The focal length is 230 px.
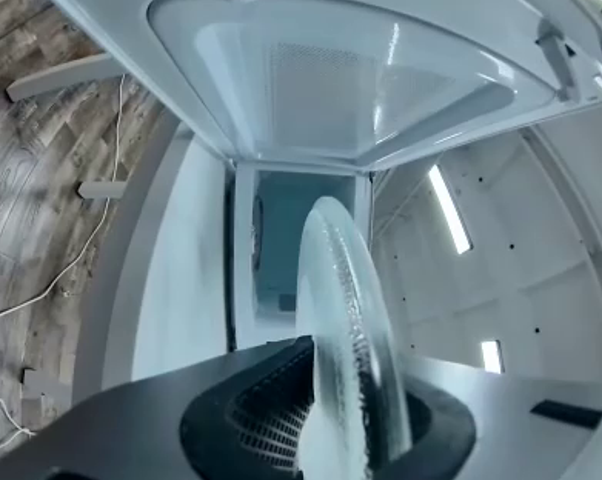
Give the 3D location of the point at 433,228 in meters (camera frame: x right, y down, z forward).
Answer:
(2.274, -0.174, 3.625)

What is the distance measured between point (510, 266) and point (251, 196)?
128.68 inches

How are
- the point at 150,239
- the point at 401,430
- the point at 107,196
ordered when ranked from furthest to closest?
the point at 107,196 → the point at 150,239 → the point at 401,430

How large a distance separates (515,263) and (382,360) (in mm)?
3306

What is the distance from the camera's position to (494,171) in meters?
2.374

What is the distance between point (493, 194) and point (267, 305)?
10.848ft

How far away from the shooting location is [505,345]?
7.204 ft

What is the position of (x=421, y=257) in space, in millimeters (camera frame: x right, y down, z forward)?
(2183, 350, 3921)

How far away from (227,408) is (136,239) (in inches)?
6.62

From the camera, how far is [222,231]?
379 mm

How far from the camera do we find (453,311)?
3.127 m

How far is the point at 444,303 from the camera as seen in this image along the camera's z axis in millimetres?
3327

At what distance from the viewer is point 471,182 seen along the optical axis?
9.154ft

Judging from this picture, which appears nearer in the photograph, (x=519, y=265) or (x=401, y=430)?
(x=401, y=430)

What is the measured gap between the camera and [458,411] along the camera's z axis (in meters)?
0.048

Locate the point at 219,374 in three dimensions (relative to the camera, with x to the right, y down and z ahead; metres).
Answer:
(-0.029, 0.047, 0.074)

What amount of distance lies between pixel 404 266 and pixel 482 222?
197.9 centimetres

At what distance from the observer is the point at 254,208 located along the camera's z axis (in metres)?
0.375

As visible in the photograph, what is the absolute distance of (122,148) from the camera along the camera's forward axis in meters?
0.976

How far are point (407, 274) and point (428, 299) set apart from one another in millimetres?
741

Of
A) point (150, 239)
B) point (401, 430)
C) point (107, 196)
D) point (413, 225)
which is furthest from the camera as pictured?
point (413, 225)

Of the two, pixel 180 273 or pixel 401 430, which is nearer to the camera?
pixel 401 430

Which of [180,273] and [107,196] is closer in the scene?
[180,273]
